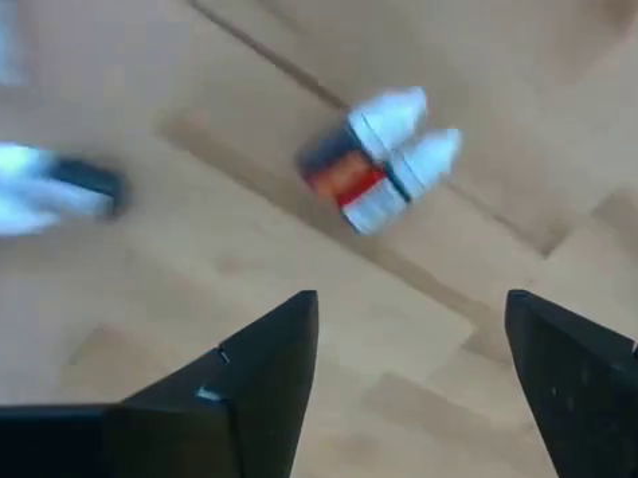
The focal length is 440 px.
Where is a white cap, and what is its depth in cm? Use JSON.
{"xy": [384, 120], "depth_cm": 15.4}
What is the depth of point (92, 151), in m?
0.156
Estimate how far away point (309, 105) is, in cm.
15.6
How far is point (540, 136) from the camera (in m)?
0.168
